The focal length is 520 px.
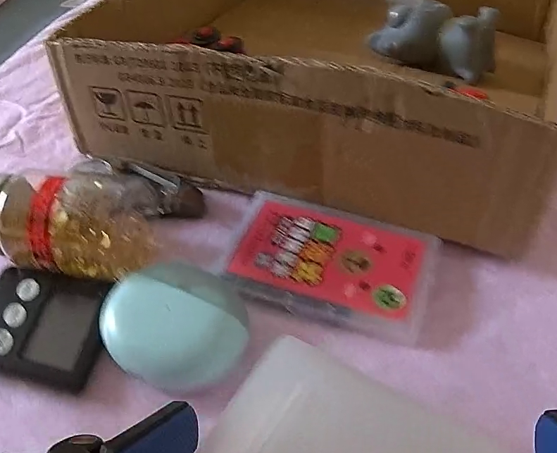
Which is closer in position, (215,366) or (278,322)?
(215,366)

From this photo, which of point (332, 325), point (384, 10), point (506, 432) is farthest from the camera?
point (384, 10)

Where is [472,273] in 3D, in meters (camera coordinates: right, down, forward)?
(0.086, 0.020, 0.223)

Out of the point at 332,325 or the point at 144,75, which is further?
the point at 144,75

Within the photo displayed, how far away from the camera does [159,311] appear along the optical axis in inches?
7.57

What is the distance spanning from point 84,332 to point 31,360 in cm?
2.7

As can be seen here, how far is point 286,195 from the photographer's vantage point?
249mm

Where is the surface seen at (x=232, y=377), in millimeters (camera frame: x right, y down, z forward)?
(-19, 57, 195)

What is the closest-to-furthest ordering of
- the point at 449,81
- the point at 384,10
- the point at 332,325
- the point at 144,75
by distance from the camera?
the point at 332,325 → the point at 144,75 → the point at 449,81 → the point at 384,10

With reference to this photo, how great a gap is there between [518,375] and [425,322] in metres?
0.044

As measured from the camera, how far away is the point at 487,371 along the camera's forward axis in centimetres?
18.9

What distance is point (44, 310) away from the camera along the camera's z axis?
21.4 cm

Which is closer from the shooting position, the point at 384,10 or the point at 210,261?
the point at 210,261

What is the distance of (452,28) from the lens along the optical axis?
28.4cm

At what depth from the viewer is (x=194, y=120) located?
9.41 inches

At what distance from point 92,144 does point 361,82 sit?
6.36 inches

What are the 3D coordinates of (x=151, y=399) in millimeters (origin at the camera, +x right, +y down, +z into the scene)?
(-50, 64, 190)

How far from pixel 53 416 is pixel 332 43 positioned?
28.3 cm

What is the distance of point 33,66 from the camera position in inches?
15.31

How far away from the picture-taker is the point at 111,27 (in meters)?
0.283

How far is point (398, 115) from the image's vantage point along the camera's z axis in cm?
19.4

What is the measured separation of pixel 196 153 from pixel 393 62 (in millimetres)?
145

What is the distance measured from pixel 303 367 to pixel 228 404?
31mm
